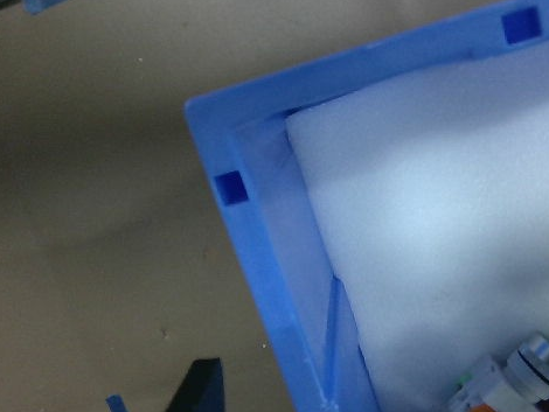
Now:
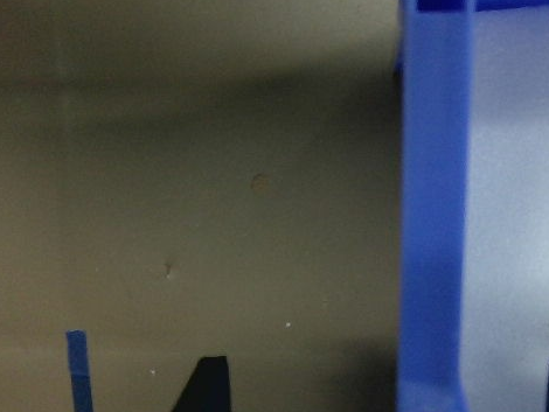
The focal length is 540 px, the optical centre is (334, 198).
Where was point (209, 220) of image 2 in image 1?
[182, 289]
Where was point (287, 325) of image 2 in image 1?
[264, 346]
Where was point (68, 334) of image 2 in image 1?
[107, 400]
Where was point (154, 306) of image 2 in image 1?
[162, 362]
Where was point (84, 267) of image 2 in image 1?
[103, 349]
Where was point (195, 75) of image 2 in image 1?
[138, 190]
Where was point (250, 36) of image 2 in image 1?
[168, 152]
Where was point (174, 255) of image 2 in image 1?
[165, 321]
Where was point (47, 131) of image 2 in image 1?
[43, 260]
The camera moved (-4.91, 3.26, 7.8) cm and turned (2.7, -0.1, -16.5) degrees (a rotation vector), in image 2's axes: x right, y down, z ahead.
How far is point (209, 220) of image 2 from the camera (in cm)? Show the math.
In image 1: (182, 289)
Lens distortion: small
With the camera's turn undone = (182, 289) rotated by (-2.7, 0.1, 16.5) degrees = (159, 268)
Disparity in x = 159 - 209 = -50 px
Pixels from centre = 159 - 334 = -175 px
Depth = (focal length * move right - pixels from centre * move ahead) / disparity = (540 * (-4.91) - (-175) * 7.8) / (-50) = (-2651.4 - (-1365)) / (-50) = -1286.4 / (-50) = 25.7 cm
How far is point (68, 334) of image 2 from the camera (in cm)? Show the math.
In image 1: (107, 400)
Lens distortion: small
With the camera's turn undone = (107, 400) rotated by (-2.7, 0.1, 16.5) degrees = (52, 355)
Disparity in y = 355 - 334 = 21 px
Pixels from centre = 355 - 198 = 157 px
Depth = (focal length * move down - pixels from centre * move ahead) / disparity = (540 * 3.26 - 157 * 7.8) / 21 = (1760.4 - 1224.6) / 21 = 535.8 / 21 = 25.5 cm
